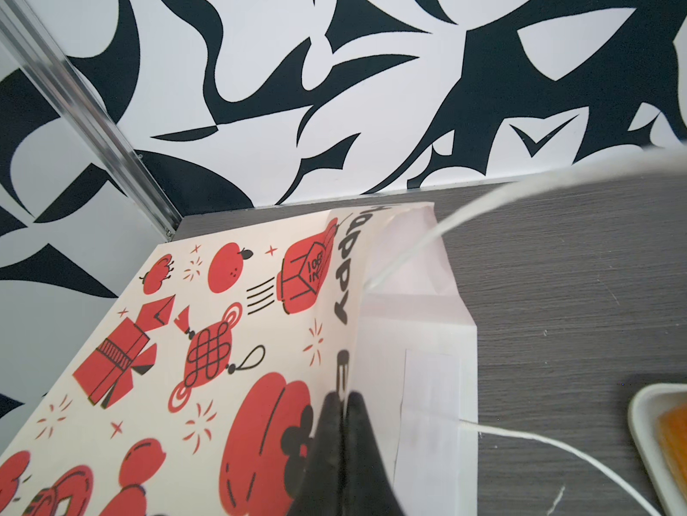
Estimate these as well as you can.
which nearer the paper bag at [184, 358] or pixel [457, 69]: The paper bag at [184, 358].
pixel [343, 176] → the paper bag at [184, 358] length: 0.34 m.
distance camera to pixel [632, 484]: 0.21 m.
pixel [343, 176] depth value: 0.45 m.
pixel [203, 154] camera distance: 0.43 m.
